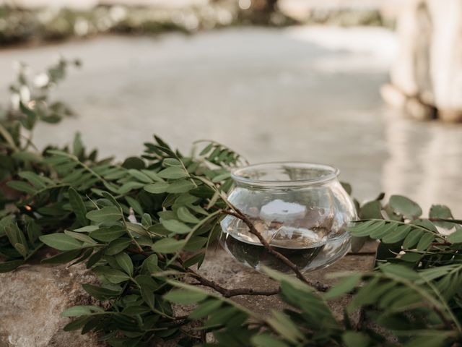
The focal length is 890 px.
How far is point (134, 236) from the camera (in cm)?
74.7
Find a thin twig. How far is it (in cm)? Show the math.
Location: (274, 251)
Edge pixels: (221, 210), (326, 290)
Size in pixels = √((326 - 221)² + (290 - 210)²) = 132 px
Real size ≈ 10.5 cm
Depth = focal length × real size / size in pixels = 890 × 10.5 / 132 = 70.8 cm
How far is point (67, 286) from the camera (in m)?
0.80
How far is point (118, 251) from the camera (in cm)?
72.6
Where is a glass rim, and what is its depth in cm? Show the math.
Location: (284, 183)
Edge pixels: (231, 176), (339, 173)
Size in pixels = √((339 - 231)² + (176 - 173)²) = 108 px
Real size ≈ 9.9 cm
Depth = focal length × real size / size in pixels = 890 × 9.9 / 108 = 81.6 cm
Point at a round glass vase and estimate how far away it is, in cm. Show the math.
Location: (289, 215)
Edge pixels: (226, 216), (356, 216)
Size in pixels = 356 - 226 = 130 px
Real size ≈ 11.2 cm
Depth = focal length × real size / size in pixels = 890 × 11.2 / 130 = 76.7 cm
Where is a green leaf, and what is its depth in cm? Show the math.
Location: (60, 241)
Edge pixels: (39, 237), (81, 246)
Size in pixels = √((81 - 39)² + (246 - 237)²) = 43 px
Real size ≈ 3.5 cm
Depth = focal length × real size / size in pixels = 890 × 3.5 / 43 = 72.4 cm
